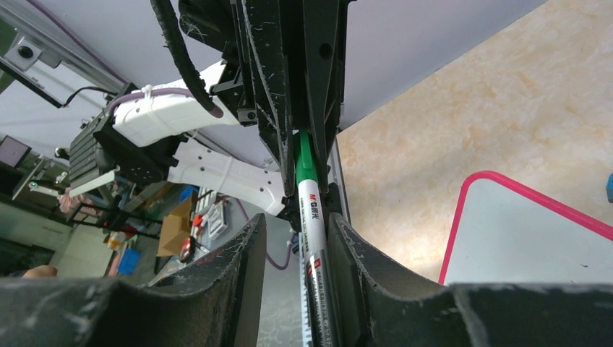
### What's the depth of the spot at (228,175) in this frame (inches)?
20.1 inches

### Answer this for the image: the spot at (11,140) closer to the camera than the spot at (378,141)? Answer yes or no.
no

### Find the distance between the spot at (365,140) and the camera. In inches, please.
28.0 inches

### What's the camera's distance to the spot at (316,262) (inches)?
4.8 inches

